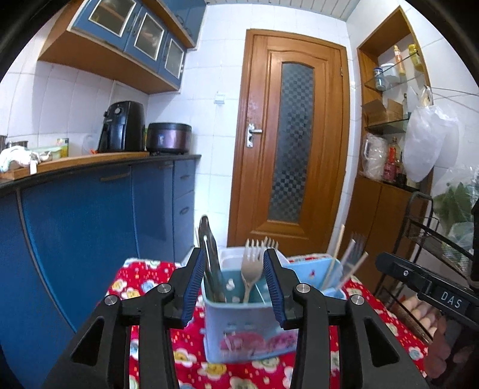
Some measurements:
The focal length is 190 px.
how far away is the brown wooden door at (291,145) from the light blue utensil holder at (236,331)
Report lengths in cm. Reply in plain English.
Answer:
Measured point to point, the light blue utensil holder at (236,331) and the brown wooden door at (291,145) are 131.4 centimetres apart.
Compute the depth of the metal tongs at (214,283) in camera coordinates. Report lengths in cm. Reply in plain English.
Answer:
The metal tongs at (214,283) lies at roughly 19.2 centimetres from the camera.
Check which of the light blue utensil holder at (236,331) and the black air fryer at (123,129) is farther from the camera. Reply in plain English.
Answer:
Of the light blue utensil holder at (236,331) and the black air fryer at (123,129), the more remote from the camera is the black air fryer.
